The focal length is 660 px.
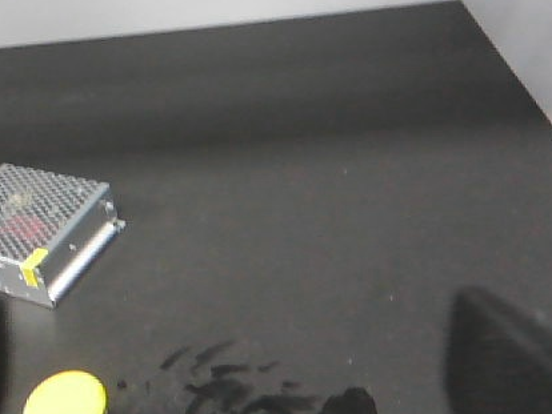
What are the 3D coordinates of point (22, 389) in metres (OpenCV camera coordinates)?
(-0.159, 0.115, 0.412)

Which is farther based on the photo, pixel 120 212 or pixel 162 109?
pixel 162 109

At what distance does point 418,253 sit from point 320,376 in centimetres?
12.6

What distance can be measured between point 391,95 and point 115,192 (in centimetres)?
28.6

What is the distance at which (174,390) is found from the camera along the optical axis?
40.5cm

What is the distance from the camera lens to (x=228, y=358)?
42.0cm

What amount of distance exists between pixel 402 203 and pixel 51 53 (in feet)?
1.667

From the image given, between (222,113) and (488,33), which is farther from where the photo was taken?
(488,33)

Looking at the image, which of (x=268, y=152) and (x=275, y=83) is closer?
(x=268, y=152)

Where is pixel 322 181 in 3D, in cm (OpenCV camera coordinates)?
(3.8, -2.1, 55.5)

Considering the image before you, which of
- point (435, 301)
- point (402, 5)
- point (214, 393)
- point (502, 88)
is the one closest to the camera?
point (214, 393)

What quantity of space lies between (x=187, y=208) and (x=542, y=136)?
307mm

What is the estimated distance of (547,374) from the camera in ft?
0.306

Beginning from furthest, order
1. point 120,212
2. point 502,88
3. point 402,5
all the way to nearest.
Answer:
point 402,5
point 502,88
point 120,212

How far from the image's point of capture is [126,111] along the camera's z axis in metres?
0.676

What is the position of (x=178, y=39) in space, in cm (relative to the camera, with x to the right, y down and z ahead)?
(-12.2, -21.0, 80.8)

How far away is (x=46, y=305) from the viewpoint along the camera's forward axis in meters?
0.466

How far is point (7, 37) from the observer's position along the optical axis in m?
0.829

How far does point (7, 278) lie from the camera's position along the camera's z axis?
1.519 ft

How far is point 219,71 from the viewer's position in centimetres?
73.2

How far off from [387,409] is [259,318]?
10.1 cm

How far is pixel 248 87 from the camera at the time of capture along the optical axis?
0.696m

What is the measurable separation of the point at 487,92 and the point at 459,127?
0.069 m
